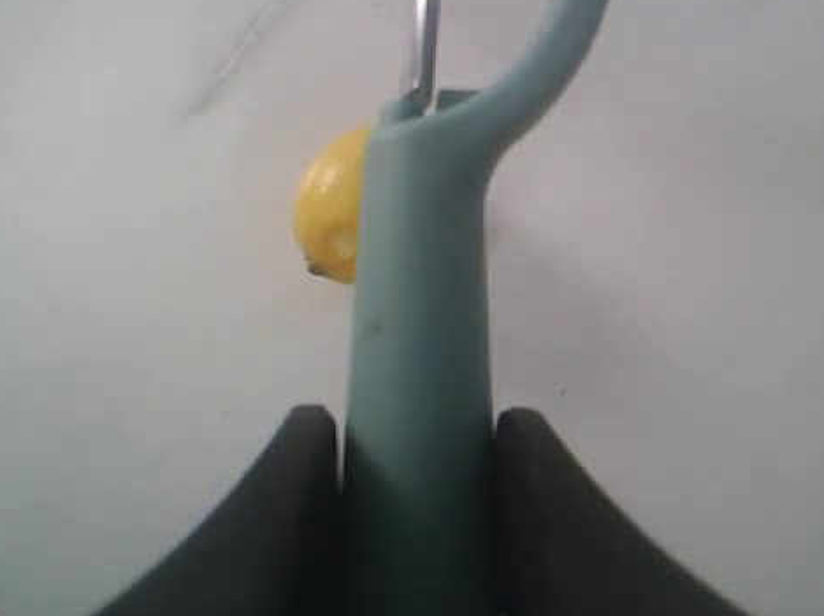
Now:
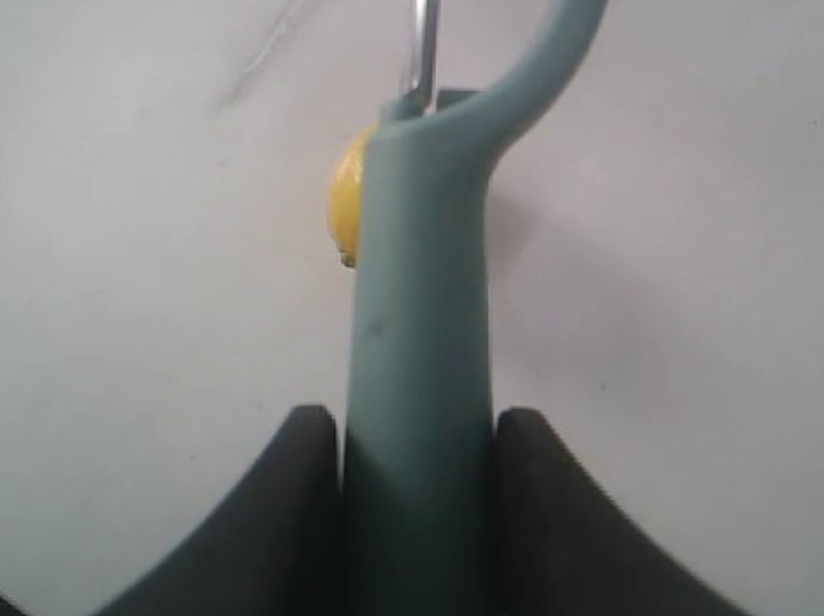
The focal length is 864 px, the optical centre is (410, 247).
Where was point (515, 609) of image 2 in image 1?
on the gripper
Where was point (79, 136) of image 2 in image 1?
[49, 146]
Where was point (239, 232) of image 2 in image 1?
[209, 242]
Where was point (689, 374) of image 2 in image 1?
[650, 380]
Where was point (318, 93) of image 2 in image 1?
[288, 105]
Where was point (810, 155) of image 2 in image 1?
[767, 166]
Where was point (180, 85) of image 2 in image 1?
[149, 95]
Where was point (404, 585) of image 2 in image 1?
moved
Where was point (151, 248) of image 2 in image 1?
[121, 258]
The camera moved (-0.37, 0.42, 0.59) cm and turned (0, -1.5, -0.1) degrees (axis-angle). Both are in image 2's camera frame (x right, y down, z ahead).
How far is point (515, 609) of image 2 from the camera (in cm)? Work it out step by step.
Match in image 1: it moves with the camera, so can't triangulate
Depth ≈ 9.8 cm
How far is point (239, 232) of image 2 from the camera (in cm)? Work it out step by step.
Match in image 1: (209, 242)
Lens distortion: small
Without the rotation = (209, 242) rotated by (0, 1.5, 0.1) degrees = (233, 242)
Disparity in y = 242 − 232 = 10 px
Pixels from centre = 242 − 247 = -5 px
Depth = (focal length × move down − pixels from centre × move ahead) ÷ disparity = (864 × 0.42 − (-5) × 0.59) ÷ 10 = (362.88 − (-2.95)) ÷ 10 = 365.83 ÷ 10 = 36.6 cm
